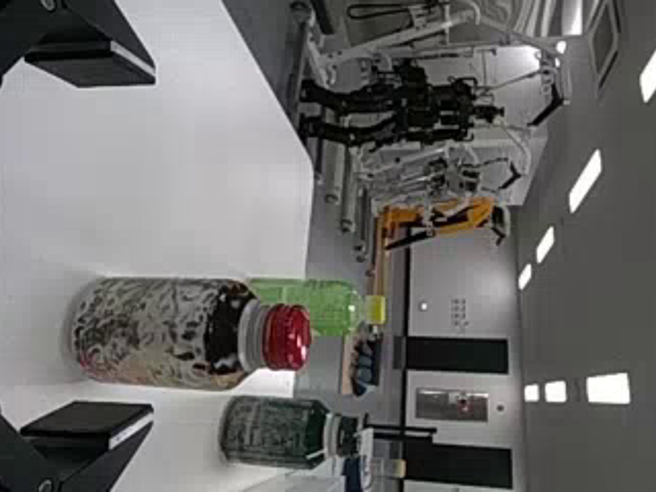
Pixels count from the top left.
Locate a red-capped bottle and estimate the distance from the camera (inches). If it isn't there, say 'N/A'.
(162, 333), 10 inches
